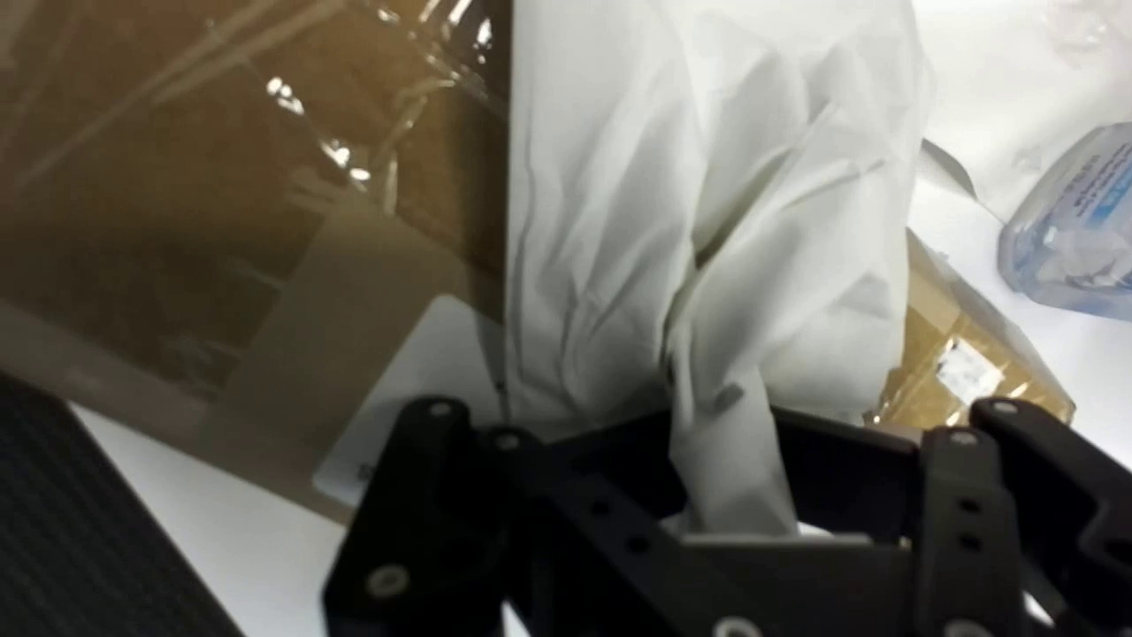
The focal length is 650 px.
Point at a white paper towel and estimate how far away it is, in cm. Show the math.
Pixel: (717, 116)
Endpoints: (508, 259), (905, 267)
Apparent span = √((905 - 508)² + (267 - 259)²) = 397 px
Actual span ≈ 8.2 cm
Depth = focal length · actual span / apparent span = 650 · 8.2 / 397 = 13.4 cm
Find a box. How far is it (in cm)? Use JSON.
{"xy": [253, 142], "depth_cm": 11.9}
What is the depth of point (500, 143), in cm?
12.6
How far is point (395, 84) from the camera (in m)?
0.12
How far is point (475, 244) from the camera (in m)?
0.13
